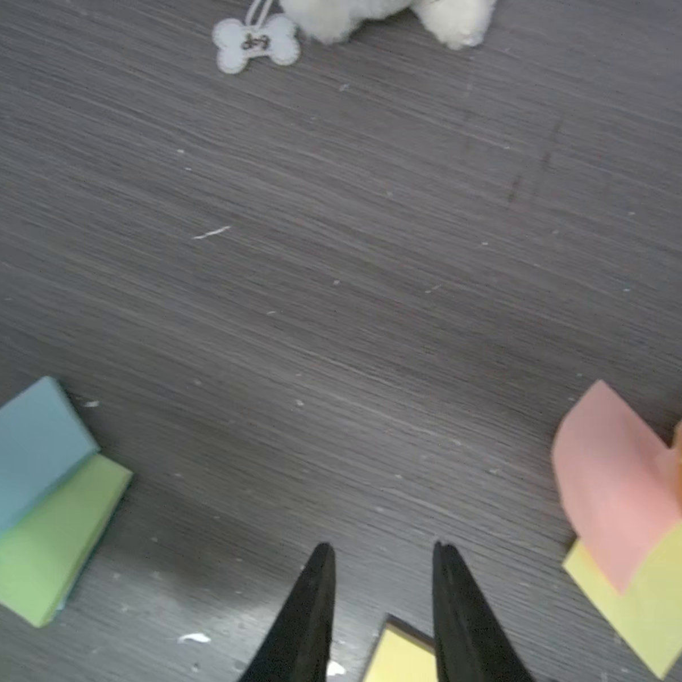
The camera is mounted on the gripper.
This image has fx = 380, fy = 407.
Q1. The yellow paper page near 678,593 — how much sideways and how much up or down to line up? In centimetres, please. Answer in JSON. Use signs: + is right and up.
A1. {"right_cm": 14.9, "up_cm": -10.9}

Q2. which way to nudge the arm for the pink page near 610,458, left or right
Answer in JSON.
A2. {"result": "right"}

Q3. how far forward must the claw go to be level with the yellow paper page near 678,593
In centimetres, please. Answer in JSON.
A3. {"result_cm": 6.3}

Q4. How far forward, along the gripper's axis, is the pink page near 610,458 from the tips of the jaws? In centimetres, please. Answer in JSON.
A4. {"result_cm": 9.8}

